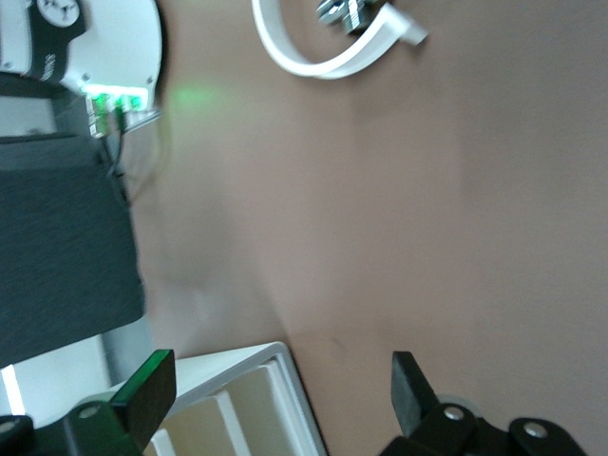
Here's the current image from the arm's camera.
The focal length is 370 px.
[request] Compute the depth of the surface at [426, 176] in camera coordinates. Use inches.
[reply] It's about 10 in away.
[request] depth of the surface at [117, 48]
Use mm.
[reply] About 454 mm from the camera.
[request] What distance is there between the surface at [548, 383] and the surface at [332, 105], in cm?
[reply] ~25 cm
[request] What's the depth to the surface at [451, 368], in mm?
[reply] I'd estimate 279 mm.
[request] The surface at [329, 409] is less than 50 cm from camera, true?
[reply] yes
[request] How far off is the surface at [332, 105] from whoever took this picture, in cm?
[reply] Approximately 31 cm.
